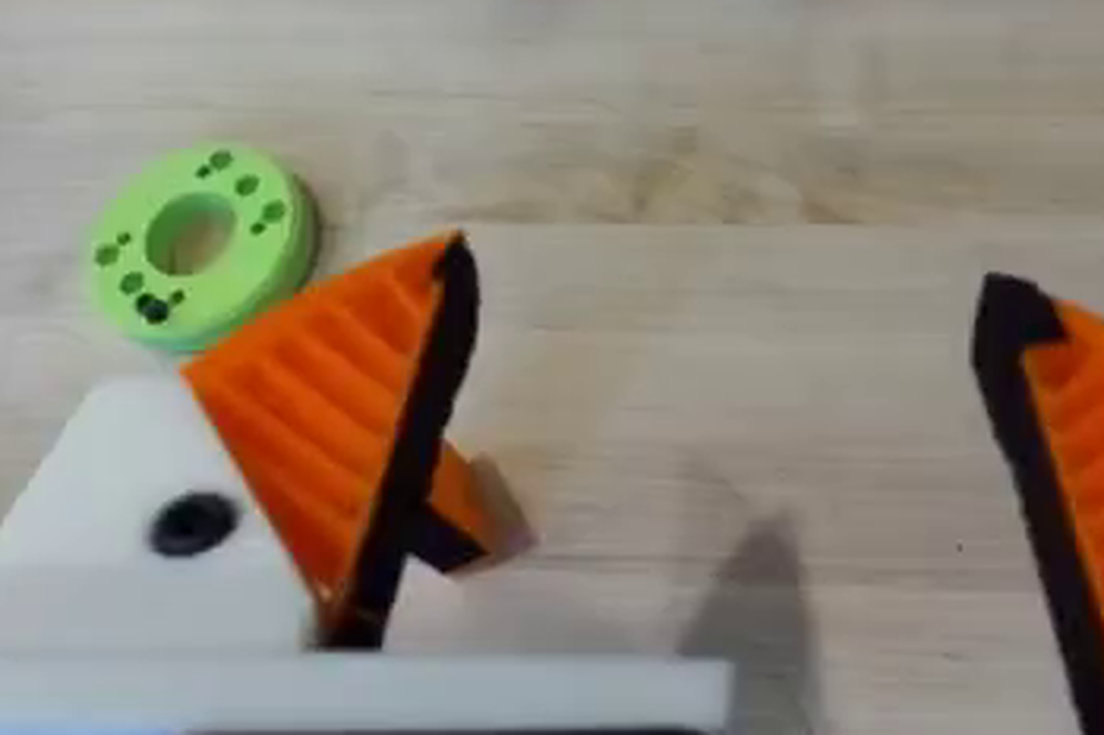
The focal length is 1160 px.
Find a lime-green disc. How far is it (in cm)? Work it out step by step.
Pixel: (203, 247)
Edges: (98, 308), (298, 181)
Size in pixels = √((298 - 98)² + (308 - 181)²) = 237 px
Physical size ≈ 9.0 cm
Depth = focal length × physical size / size in pixels = 1160 × 9.0 / 237 = 44.1 cm
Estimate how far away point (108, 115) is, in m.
0.520
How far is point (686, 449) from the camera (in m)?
0.416
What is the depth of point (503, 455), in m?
0.423
